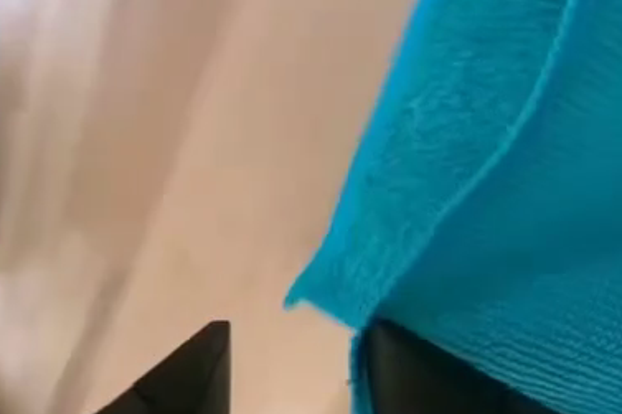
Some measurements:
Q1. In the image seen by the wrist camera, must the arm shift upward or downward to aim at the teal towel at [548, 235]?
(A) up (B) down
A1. A

